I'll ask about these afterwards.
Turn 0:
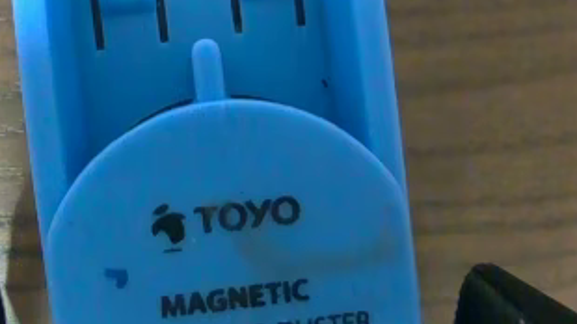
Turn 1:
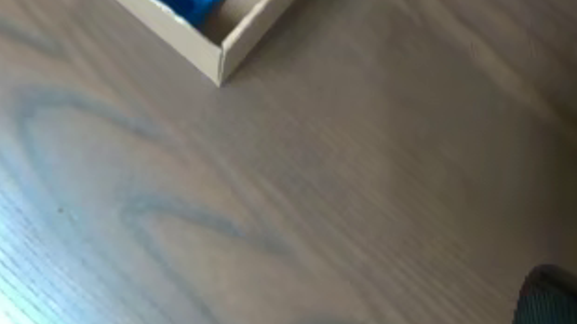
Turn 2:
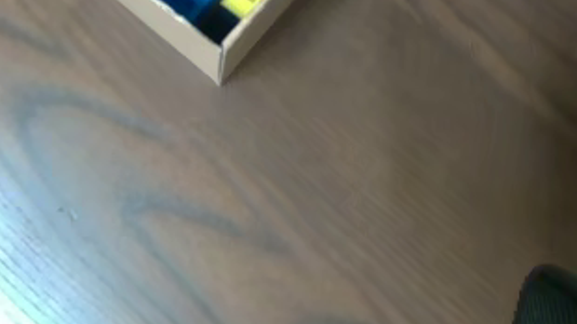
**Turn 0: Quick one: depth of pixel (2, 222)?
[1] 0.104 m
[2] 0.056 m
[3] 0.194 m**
1

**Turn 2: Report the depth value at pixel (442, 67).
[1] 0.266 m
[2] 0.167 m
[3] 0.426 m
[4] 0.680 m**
3

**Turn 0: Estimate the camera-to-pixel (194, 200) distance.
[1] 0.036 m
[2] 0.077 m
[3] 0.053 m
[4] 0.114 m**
2

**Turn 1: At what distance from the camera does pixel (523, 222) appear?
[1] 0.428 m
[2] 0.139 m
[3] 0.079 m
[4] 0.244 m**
1

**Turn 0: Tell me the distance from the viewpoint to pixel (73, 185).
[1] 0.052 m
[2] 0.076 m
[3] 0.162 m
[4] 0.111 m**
2

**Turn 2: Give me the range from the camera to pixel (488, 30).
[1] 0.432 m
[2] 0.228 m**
1

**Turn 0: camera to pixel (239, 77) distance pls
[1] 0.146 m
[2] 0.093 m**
2

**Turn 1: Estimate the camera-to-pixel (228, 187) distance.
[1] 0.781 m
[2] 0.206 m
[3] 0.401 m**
3

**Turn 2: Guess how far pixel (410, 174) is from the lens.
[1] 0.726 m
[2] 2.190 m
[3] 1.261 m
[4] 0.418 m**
4

